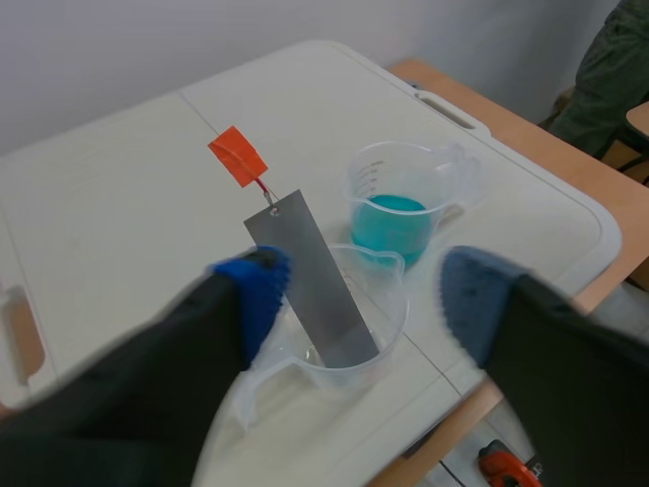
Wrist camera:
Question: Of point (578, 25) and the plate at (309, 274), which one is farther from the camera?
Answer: point (578, 25)

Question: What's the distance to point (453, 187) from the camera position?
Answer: roughly 44.0 cm

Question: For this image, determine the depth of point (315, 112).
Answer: roughly 53.3 cm

